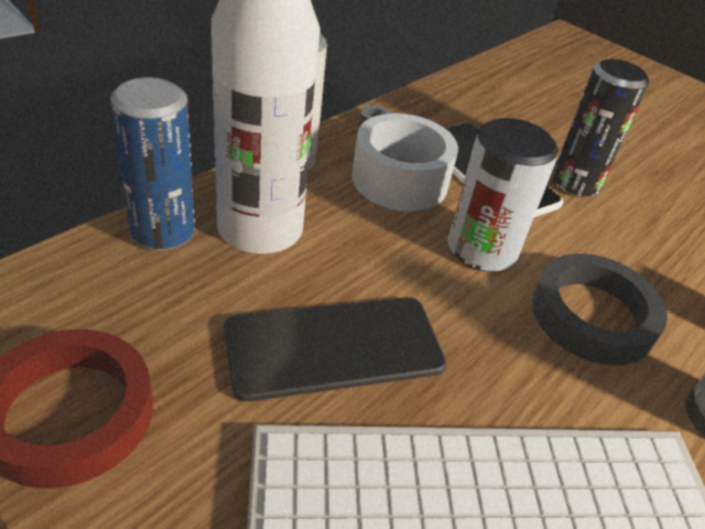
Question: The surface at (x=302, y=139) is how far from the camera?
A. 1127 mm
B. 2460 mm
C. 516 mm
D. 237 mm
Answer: C

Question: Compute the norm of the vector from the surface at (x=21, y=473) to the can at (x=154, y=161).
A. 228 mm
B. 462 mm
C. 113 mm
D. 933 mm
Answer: A

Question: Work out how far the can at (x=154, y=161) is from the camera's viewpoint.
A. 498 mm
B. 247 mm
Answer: A

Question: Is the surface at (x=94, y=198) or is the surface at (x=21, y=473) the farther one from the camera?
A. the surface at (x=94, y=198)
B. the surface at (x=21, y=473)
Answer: A

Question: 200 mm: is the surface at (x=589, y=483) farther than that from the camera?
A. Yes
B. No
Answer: A

